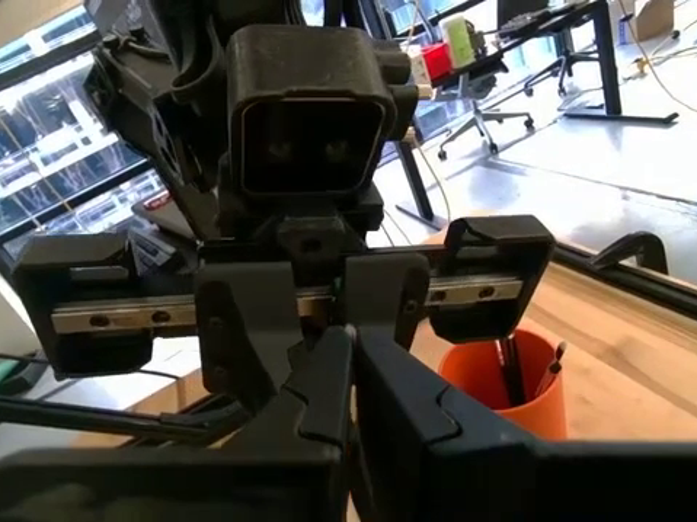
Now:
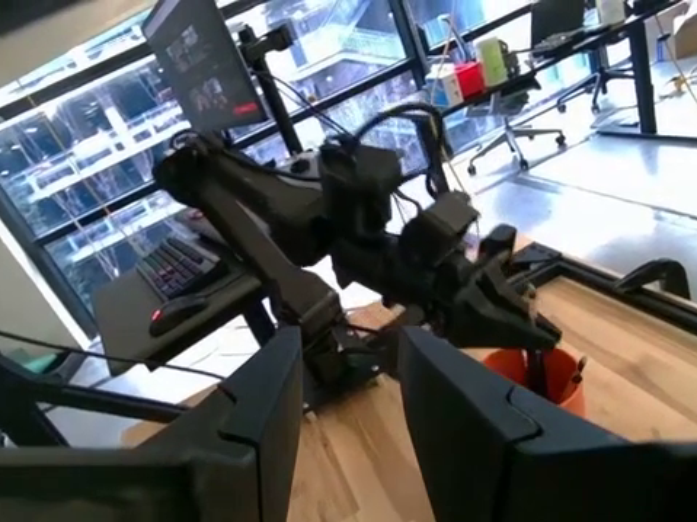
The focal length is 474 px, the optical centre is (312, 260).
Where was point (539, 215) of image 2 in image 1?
[508, 198]
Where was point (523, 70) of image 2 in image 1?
[490, 51]
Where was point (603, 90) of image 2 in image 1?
[568, 73]
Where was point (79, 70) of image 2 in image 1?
[34, 57]
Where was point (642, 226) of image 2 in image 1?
[610, 206]
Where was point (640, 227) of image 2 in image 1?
[608, 207]
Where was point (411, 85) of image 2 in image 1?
hidden
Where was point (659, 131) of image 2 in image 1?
[624, 112]
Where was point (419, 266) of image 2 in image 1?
moved
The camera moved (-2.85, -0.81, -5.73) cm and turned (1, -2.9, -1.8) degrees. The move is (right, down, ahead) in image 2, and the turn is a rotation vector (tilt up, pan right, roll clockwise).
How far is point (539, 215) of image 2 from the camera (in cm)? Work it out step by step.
Match in image 1: (508, 198)
Lens distortion: small
Without the rotation = (508, 198) rotated by (-1, 2.9, 1.8) degrees = (538, 212)
Parallax in y = 212 - 215 = -3 px, too small to triangulate
Estimated depth ≈ 263.8 cm
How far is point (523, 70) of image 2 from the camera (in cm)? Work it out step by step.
Match in image 1: (490, 51)
Lens distortion: small
Without the rotation = (490, 51) rotated by (-1, 2.9, 1.8) degrees = (523, 63)
Parallax in y = 63 - 70 = -7 px, too small to triangulate
Estimated depth ≈ 223.3 cm
